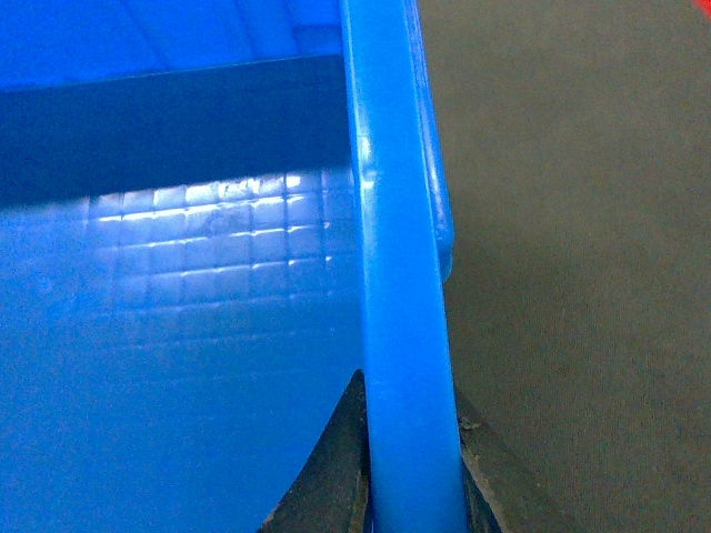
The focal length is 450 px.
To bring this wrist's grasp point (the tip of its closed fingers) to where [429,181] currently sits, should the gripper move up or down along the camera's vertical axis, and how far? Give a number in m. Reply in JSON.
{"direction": "up", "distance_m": 0.041}

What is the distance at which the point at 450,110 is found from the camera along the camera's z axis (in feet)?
1.578

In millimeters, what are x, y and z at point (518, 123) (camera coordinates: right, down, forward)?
(160, -158, 458)

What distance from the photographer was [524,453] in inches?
10.92

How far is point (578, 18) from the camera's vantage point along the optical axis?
0.562 m

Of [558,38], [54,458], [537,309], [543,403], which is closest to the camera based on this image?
[54,458]

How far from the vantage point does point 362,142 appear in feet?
0.289

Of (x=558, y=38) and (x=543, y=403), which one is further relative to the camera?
(x=558, y=38)

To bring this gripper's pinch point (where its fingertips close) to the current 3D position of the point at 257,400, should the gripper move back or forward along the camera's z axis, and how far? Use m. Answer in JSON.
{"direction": "forward", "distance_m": 0.131}

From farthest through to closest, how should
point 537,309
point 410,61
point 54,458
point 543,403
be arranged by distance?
point 537,309 > point 543,403 > point 54,458 > point 410,61

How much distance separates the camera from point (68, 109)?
0.853ft

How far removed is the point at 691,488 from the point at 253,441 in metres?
0.252

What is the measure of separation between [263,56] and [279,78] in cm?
3.6

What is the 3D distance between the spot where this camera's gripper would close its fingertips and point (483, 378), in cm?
22.3

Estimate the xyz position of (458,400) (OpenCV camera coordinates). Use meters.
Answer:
(0.018, 0.024, 0.084)

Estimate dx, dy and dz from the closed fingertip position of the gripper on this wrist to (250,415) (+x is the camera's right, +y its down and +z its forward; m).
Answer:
(-0.067, 0.050, 0.129)

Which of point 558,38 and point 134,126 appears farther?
point 558,38

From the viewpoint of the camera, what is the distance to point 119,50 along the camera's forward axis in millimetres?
278

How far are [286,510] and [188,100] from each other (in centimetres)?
25.1

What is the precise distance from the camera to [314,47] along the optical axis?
0.273 metres

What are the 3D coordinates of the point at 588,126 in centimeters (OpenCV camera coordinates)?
(22.6, -15.1, 44.5)

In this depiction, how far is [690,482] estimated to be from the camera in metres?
0.260

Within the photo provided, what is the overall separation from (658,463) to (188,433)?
27.3 centimetres

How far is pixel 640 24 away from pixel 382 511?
2.207ft

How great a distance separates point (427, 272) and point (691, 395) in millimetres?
299

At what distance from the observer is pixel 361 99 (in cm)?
9.2
